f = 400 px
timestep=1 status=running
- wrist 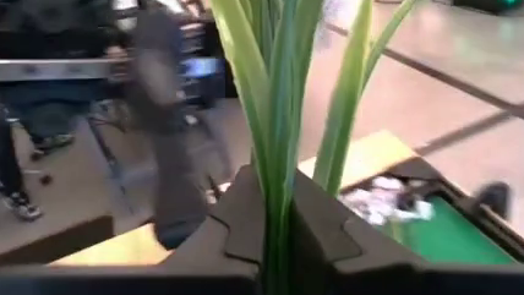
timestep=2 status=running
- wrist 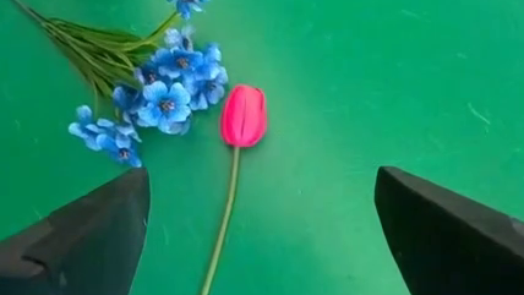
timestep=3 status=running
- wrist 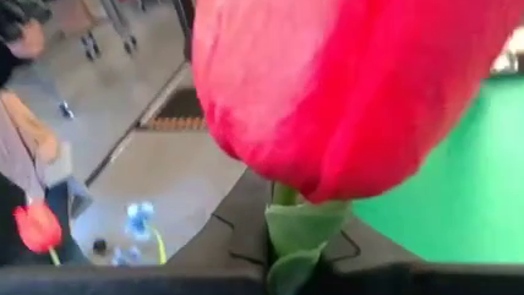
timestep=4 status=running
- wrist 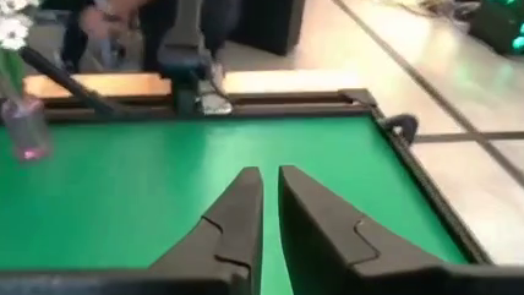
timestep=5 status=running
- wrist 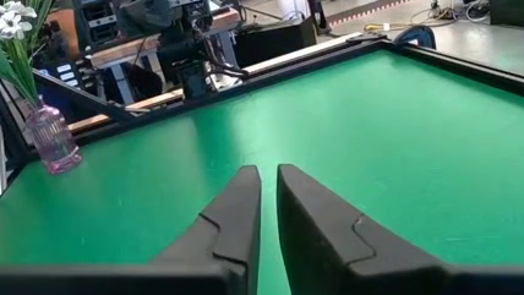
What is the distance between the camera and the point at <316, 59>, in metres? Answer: 0.8 m.
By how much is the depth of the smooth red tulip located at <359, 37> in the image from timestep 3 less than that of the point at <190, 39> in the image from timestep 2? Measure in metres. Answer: 0.3 m.
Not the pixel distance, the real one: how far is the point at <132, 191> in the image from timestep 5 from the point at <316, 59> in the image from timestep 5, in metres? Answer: 0.4 m.
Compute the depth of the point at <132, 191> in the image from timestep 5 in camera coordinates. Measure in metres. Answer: 0.5 m.
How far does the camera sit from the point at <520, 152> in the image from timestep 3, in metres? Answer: 0.7 m.
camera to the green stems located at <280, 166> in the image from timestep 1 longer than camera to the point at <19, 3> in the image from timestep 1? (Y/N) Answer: N.
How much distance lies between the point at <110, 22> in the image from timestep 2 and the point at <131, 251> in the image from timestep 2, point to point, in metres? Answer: 0.3 m.
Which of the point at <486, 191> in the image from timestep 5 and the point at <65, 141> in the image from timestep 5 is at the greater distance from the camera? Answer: The point at <65, 141> in the image from timestep 5.
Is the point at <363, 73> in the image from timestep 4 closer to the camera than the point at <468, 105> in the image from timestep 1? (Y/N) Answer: N.
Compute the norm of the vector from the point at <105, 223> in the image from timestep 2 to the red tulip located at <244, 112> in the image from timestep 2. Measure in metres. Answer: 0.2 m.
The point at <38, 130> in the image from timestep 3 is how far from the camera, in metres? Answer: 1.4 m.
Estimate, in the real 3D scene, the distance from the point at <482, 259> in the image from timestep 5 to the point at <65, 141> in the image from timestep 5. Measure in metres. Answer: 0.6 m.
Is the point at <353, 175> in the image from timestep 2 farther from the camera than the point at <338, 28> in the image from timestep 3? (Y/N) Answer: Y.
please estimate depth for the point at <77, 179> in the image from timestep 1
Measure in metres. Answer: 2.4 m.
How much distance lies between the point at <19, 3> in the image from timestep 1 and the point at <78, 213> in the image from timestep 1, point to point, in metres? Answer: 2.2 m.
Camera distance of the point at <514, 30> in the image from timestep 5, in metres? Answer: 3.1 m.
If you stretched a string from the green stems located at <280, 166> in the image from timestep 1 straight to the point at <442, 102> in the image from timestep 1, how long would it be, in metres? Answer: 2.4 m.
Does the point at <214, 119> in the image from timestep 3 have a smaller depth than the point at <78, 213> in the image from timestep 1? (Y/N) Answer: Y.
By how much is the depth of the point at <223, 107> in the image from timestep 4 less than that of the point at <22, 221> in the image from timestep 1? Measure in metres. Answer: 1.4 m.
